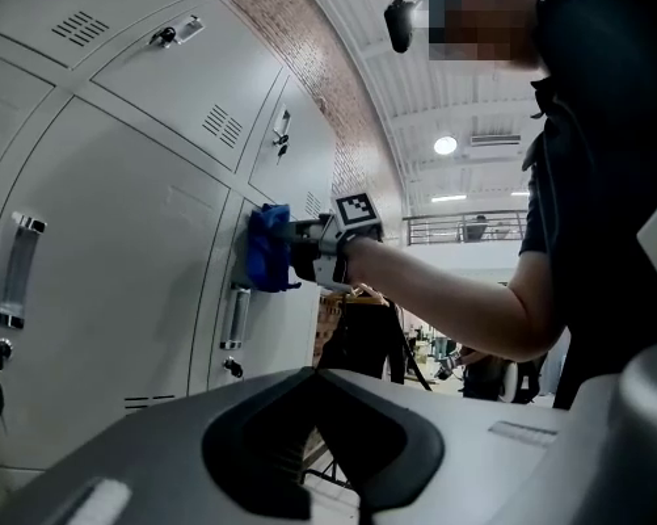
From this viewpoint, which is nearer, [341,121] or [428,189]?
[341,121]

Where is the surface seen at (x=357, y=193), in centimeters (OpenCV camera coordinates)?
(4.7, -11.2, 31.4)

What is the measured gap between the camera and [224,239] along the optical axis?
28.2 centimetres

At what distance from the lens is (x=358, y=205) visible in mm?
304

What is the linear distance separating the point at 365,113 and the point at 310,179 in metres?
3.412

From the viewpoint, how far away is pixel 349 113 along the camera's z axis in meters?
2.253

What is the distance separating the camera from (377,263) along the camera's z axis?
0.293 metres

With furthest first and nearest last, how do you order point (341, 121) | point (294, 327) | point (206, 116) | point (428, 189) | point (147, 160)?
1. point (428, 189)
2. point (341, 121)
3. point (294, 327)
4. point (206, 116)
5. point (147, 160)

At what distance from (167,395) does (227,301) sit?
16.0cm

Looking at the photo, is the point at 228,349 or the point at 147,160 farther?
the point at 228,349

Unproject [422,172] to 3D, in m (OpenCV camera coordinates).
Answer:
(2.496, -2.379, 4.792)

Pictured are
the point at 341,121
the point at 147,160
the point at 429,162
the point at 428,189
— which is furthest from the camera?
the point at 428,189

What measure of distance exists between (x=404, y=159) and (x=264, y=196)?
17.608ft

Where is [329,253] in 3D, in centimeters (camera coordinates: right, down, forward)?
(0.2, -1.3, 30.3)

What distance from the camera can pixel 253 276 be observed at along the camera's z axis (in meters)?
0.309

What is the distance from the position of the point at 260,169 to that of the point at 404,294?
1.121 feet

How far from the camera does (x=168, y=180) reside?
20.4cm

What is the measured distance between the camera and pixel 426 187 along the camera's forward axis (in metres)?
5.093

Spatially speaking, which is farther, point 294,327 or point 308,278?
point 294,327

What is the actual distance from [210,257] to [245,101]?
32.2 cm

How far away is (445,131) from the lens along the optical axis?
3849 millimetres

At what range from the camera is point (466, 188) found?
4760 mm

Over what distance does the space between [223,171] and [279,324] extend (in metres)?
0.302
